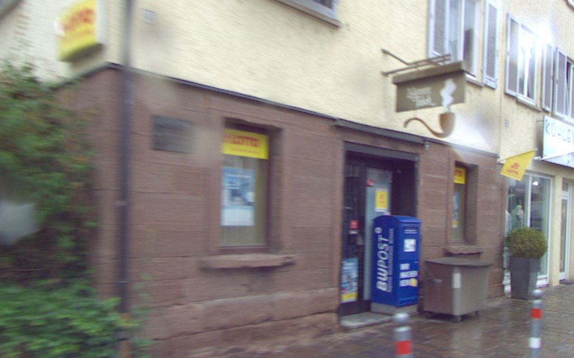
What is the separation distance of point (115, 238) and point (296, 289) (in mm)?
2375

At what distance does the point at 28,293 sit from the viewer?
13.2 ft

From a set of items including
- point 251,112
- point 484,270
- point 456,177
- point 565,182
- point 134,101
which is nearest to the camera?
point 134,101

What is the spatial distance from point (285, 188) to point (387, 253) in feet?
7.35

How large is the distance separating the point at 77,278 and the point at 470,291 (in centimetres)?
545

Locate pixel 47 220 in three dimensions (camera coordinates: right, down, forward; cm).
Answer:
(-229, 39, 489)

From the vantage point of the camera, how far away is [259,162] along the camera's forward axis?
6.13m

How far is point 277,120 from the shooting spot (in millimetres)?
5809

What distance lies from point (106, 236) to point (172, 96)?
1.39 m

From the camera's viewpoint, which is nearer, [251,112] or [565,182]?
[251,112]

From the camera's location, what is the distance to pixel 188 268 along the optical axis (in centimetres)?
493

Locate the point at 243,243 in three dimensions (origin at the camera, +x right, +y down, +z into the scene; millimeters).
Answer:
(-469, 678, 5621)

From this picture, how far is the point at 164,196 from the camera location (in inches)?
188

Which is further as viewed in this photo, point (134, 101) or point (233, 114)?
point (233, 114)

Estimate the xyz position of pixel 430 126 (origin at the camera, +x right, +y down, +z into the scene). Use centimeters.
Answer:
(184, -64, 687)

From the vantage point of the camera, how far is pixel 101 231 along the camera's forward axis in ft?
14.4

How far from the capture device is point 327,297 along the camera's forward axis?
248 inches

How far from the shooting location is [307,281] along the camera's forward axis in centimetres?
610

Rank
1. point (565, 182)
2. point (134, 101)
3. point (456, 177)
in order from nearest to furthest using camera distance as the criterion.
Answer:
point (134, 101), point (456, 177), point (565, 182)

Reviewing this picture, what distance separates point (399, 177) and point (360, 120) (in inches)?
60.6

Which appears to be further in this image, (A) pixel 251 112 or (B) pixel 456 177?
(B) pixel 456 177

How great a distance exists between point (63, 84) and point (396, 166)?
491 centimetres

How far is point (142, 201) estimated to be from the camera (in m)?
4.62
